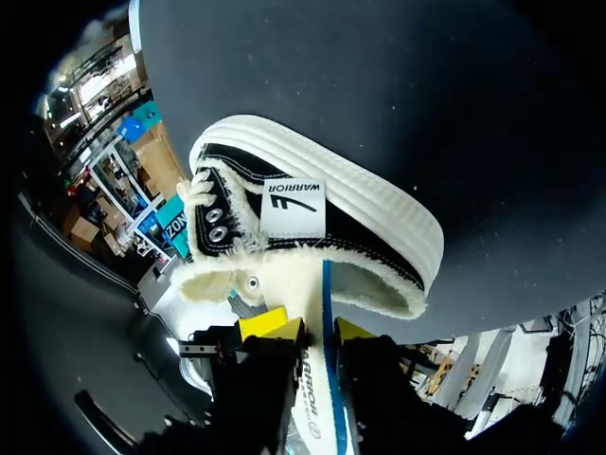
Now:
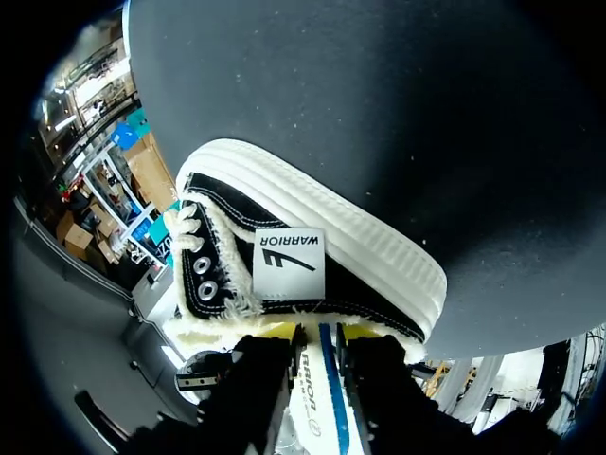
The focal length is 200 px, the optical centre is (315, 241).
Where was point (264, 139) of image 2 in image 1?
[274, 112]
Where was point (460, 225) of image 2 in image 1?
[448, 173]
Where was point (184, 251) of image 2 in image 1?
[197, 207]
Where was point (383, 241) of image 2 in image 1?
[379, 191]
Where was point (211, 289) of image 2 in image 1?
[221, 232]
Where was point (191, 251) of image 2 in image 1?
[204, 206]
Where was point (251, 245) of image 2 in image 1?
[259, 195]
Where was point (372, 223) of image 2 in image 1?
[369, 177]
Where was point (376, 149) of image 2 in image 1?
[368, 110]
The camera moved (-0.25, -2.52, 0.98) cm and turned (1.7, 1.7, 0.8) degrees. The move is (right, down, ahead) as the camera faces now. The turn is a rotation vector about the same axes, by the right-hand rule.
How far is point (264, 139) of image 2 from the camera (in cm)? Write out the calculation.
In image 1: (274, 112)
Lens distortion: too large to triangulate
Estimated depth ~ 11.5 cm
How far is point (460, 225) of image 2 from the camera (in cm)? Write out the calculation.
In image 1: (448, 173)
Lens distortion: too large to triangulate
Estimated depth ~ 7.4 cm
